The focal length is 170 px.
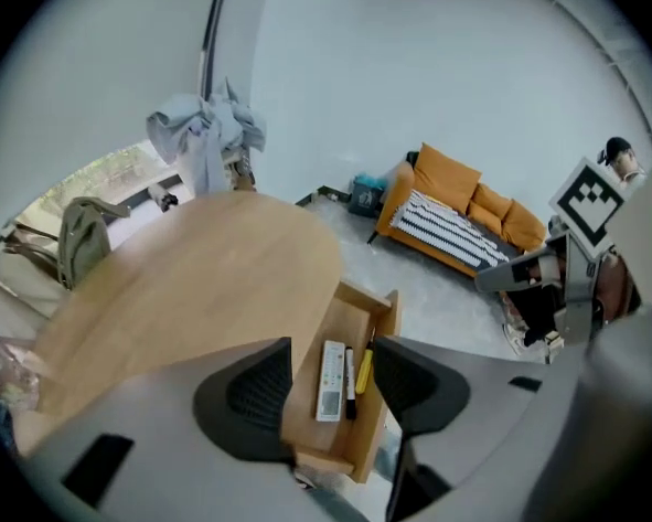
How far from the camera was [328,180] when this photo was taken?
1.494 meters

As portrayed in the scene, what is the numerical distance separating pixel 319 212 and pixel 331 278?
1.129 meters

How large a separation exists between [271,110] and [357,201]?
0.967 metres

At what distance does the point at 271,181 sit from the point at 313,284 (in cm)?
75.6

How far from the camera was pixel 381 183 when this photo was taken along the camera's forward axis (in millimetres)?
1295

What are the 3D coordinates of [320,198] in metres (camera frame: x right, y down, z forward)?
(-0.055, -0.607, 1.549)

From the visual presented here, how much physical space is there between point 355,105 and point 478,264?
146.3cm

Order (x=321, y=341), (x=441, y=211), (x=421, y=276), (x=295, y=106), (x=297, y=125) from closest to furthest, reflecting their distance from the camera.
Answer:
(x=321, y=341)
(x=295, y=106)
(x=297, y=125)
(x=441, y=211)
(x=421, y=276)

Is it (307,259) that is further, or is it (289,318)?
(307,259)

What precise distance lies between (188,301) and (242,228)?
0.654 feet

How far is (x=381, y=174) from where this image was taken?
1332mm

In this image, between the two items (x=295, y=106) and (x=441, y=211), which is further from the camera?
(x=441, y=211)

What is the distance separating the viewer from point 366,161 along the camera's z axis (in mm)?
1296

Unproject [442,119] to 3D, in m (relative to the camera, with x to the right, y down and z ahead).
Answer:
(0.886, -1.079, 0.869)

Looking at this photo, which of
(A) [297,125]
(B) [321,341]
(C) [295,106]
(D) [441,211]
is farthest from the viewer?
(D) [441,211]

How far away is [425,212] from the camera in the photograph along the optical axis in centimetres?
85.5

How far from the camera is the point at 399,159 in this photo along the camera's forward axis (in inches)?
47.28

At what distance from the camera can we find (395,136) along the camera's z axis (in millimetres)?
1090

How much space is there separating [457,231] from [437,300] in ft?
1.473

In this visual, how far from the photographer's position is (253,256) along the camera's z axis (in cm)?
31.8

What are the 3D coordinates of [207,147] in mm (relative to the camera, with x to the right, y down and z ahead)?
(-323, -306, 346)

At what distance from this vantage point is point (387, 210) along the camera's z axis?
0.913 meters

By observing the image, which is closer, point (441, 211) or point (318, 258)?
point (318, 258)
